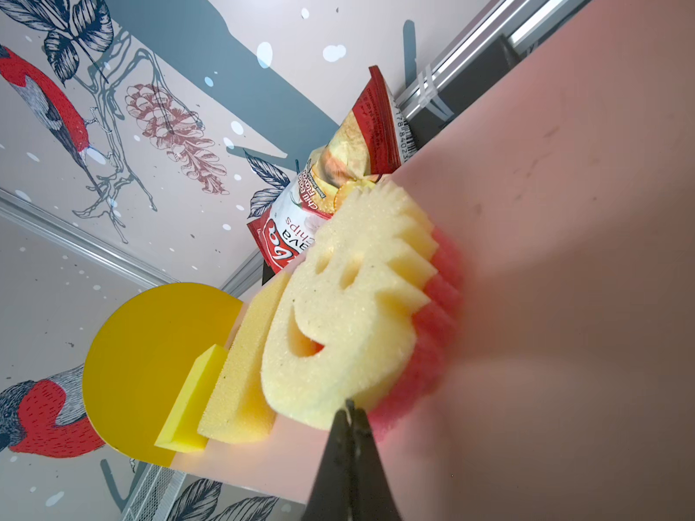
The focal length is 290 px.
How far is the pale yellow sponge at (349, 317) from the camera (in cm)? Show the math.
Physical size ≈ 9.6 cm
Opposite edges: (310, 425), (398, 186)
Size in pixels = √((398 − 310)² + (425 − 186)²) = 255 px
Depth = focal length × physical size / size in pixels = 290 × 9.6 / 255 = 10.9 cm
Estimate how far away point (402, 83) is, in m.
0.29
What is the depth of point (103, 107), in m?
0.41
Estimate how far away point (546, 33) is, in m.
0.19
